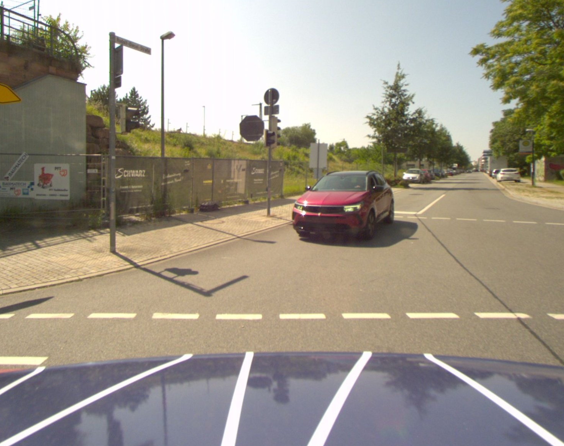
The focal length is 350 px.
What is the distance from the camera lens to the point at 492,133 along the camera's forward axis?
61356mm

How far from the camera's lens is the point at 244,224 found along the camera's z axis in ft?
36.1

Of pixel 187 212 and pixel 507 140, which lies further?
pixel 507 140

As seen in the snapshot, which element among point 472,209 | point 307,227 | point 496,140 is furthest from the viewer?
point 496,140

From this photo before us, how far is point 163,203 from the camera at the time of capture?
1109 centimetres

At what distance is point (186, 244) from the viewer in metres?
8.31

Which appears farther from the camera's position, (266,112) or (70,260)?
(266,112)

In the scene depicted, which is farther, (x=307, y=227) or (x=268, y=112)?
(x=268, y=112)

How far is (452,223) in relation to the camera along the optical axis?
11.4 metres

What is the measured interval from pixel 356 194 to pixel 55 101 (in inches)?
416

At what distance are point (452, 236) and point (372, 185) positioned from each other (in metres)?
2.42

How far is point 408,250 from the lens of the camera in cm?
790

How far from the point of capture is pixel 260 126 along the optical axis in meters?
12.2

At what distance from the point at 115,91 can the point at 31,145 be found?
6574 mm

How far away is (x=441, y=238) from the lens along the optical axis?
925 centimetres

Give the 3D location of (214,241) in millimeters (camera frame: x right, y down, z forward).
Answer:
(-1714, 444, 8668)

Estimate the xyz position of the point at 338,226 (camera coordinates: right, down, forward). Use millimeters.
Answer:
(1252, 45, 8157)

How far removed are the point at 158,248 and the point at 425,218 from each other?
9.33 metres

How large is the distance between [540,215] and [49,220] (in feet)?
53.9

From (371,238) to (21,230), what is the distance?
9191 mm

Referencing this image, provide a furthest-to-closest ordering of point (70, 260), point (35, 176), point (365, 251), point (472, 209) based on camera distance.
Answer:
point (472, 209) → point (35, 176) → point (365, 251) → point (70, 260)

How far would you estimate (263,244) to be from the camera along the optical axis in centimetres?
856

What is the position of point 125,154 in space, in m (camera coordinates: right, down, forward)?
(-7.02, -3.03, 14.73)
